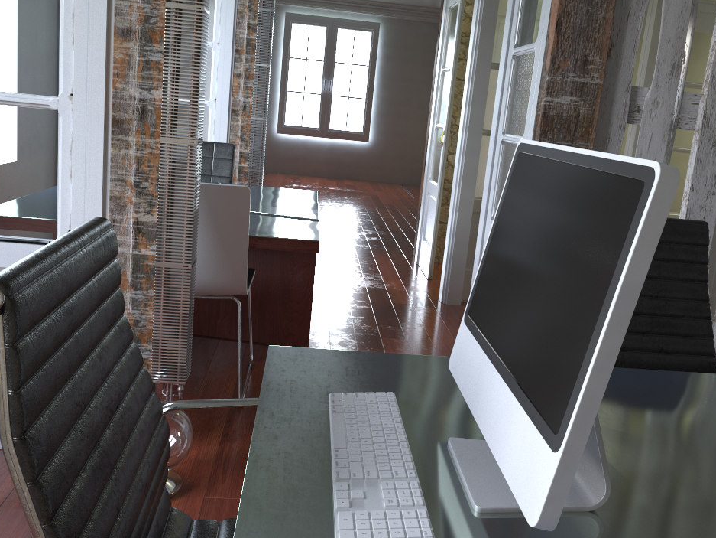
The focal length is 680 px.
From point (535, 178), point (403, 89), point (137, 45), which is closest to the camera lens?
point (535, 178)

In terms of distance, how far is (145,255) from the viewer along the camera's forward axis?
218 cm

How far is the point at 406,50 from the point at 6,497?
34.3 ft

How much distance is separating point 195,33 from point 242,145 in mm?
3191

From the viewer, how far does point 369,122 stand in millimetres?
11522

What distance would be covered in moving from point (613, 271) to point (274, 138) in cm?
1125

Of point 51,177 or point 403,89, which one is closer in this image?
point 51,177

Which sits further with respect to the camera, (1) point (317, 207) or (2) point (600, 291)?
(1) point (317, 207)

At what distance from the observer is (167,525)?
4.19ft

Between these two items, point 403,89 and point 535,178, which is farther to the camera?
point 403,89

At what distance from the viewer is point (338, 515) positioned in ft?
2.82

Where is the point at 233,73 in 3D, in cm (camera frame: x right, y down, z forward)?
(-94, -147, 505)

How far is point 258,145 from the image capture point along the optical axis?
521 cm

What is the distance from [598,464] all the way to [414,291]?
3.89m

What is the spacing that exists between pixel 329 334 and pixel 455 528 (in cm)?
293

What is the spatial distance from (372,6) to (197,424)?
9828mm

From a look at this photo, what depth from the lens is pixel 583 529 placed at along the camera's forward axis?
35.2 inches

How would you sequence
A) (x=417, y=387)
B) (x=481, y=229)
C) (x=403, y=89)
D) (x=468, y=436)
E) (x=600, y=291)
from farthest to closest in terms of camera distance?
1. (x=403, y=89)
2. (x=481, y=229)
3. (x=417, y=387)
4. (x=468, y=436)
5. (x=600, y=291)

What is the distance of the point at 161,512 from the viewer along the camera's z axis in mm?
1255

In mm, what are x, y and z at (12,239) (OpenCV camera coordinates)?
(-1101, -94, 2177)

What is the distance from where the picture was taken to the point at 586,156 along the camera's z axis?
2.76ft

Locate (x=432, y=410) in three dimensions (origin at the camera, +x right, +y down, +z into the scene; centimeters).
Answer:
(13, 25, 120)

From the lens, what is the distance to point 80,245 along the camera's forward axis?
97 centimetres
